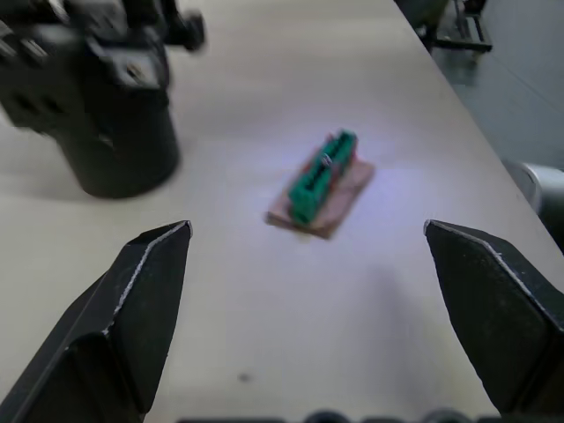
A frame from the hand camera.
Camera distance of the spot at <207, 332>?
about 100 mm

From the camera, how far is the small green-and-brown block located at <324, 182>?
about 137 mm

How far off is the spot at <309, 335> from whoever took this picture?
about 100 mm

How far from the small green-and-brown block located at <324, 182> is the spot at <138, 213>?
about 75 mm

